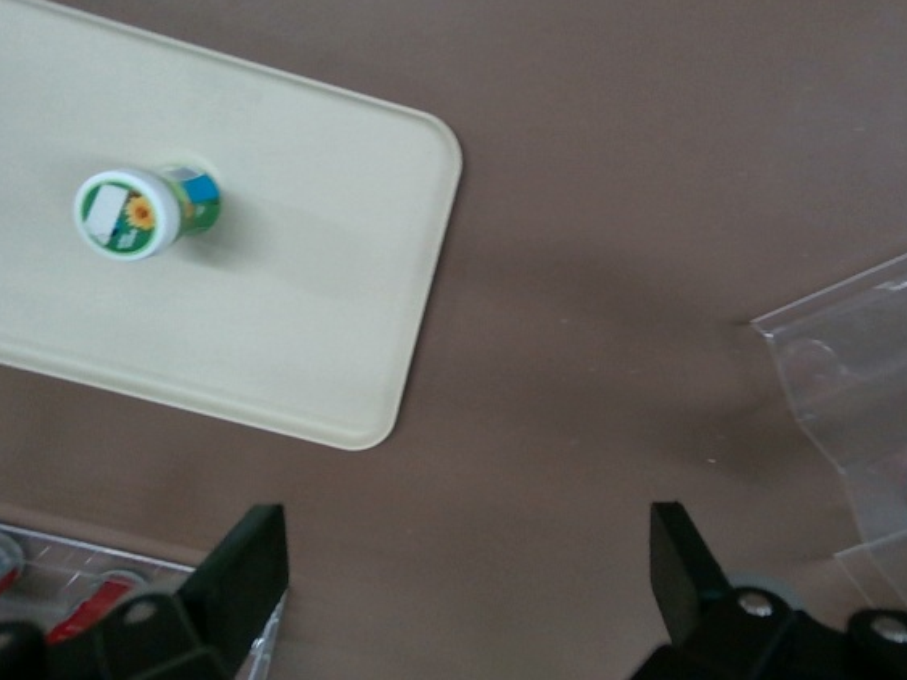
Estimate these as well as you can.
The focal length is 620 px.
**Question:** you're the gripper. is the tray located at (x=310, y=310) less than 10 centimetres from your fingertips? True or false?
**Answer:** false

